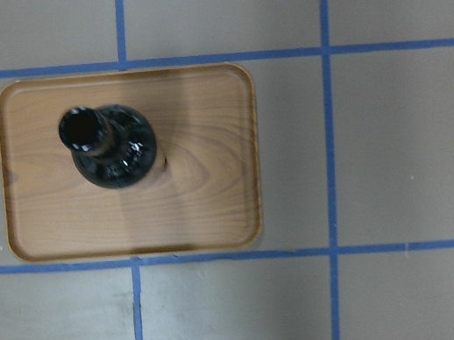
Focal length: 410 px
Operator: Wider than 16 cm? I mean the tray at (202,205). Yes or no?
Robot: yes
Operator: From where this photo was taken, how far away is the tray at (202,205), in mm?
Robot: Roughly 493 mm from the viewpoint.
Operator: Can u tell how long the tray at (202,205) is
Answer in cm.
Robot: I'd say 31 cm.
